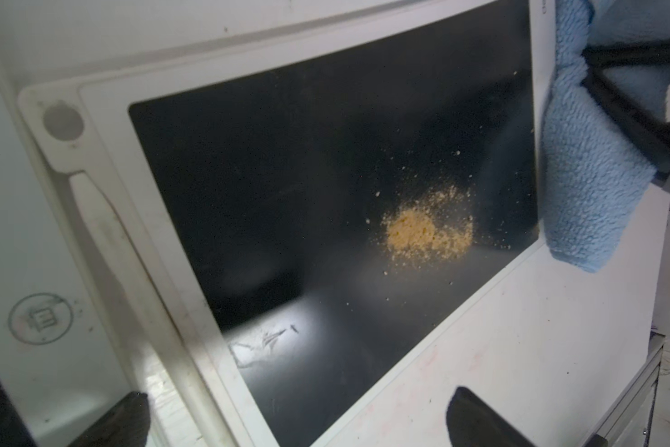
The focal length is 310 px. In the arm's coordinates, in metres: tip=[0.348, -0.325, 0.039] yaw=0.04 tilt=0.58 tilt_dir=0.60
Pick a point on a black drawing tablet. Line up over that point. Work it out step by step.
Black drawing tablet: pixel (316, 174)
Where the gripper would land: (263, 355)
Error right in the image ≈ 0.024 m
Error up in the image ≈ 0.066 m
Image right, in the arm's axes = (cos(yaw), sin(yaw)) = (cos(0.04), sin(0.04)) = (0.999, 0.040)
Image up, in the arm's axes = (-sin(yaw), cos(yaw)) = (-0.040, 0.999)
Move = error right × image right + error up × image up = 0.024 × (0.999, 0.040) + 0.066 × (-0.040, 0.999) = (0.021, 0.067) m
Target = tip + move = (0.348, -0.325) + (0.021, 0.067) = (0.369, -0.258) m
Length of the move = √(0.021² + 0.067²) = 0.070 m
Lined up before moving (within 0.02 m)? 0.070 ≥ 0.02, so no
